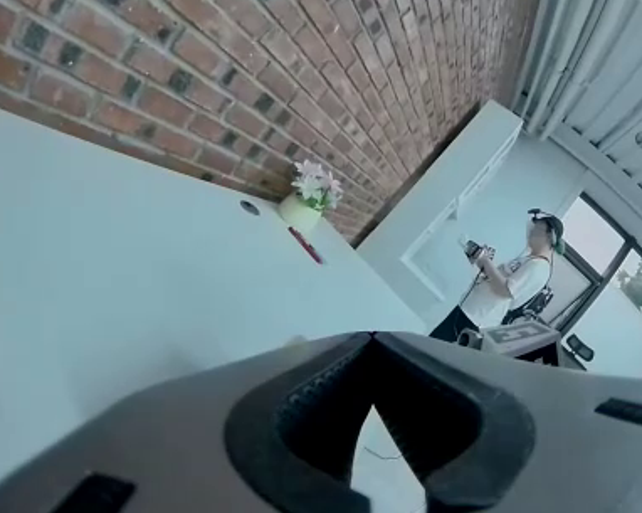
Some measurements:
### The spot at pixel <582, 288>: how much farther than the spot at pixel <342, 46>?
132.9 centimetres

### i need the depth for the spot at pixel <577, 253>
181.1 centimetres

### What's the depth to the spot at pixel <271, 273>?
49.6 centimetres

### How far is the spot at pixel <296, 96> from where the picture was taken?
54.1 centimetres

### How far is the spot at pixel <296, 96> to the spot at pixel <342, 46>?
16.8 centimetres

